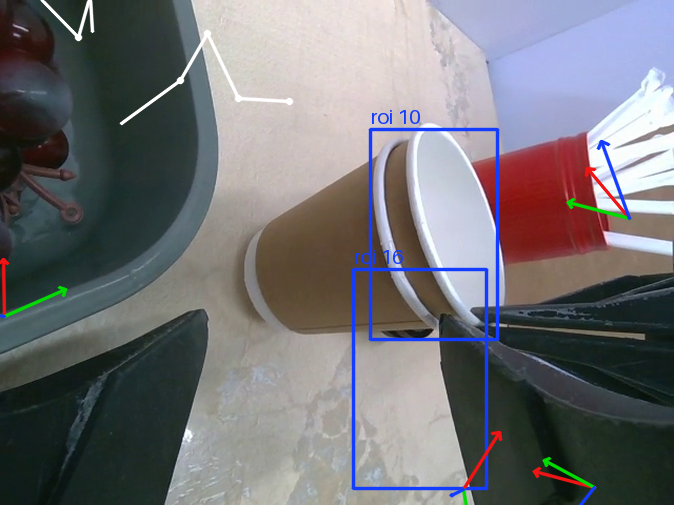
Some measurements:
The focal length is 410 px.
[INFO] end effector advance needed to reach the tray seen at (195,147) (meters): 0.039
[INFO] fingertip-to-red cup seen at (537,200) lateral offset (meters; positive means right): 0.168
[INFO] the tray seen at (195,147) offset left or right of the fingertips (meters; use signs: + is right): -0.042
